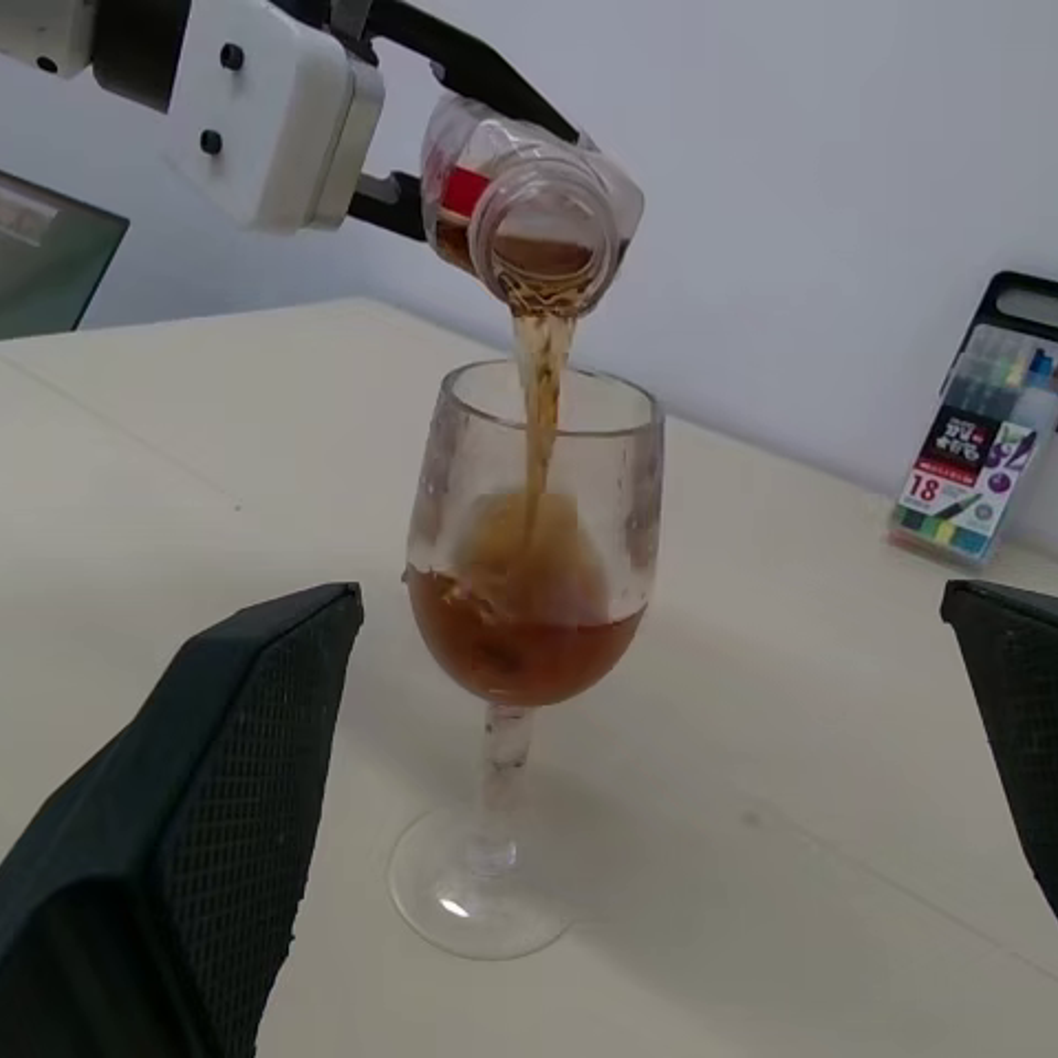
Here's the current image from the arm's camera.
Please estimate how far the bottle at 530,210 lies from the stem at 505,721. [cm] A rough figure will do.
Approximately 14 cm.
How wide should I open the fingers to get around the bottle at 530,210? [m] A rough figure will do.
Approximately 0.04 m.
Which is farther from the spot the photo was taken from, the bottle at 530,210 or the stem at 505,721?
The stem.
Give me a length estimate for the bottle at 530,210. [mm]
Approximately 58 mm.
